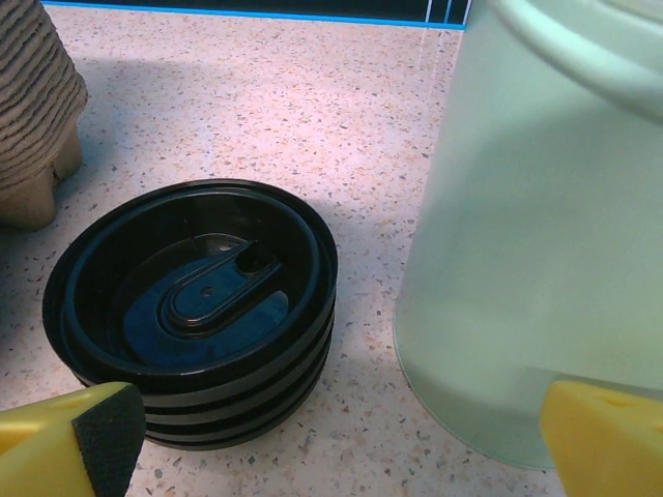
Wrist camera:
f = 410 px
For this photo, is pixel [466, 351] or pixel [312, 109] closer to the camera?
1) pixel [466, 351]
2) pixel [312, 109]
1)
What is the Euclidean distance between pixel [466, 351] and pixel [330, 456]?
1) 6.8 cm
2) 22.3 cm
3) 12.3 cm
1)
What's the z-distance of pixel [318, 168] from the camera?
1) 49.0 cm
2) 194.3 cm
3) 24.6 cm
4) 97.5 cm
3)
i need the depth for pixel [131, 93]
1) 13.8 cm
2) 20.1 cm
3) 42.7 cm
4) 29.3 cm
4)
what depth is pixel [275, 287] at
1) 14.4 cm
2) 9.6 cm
1)
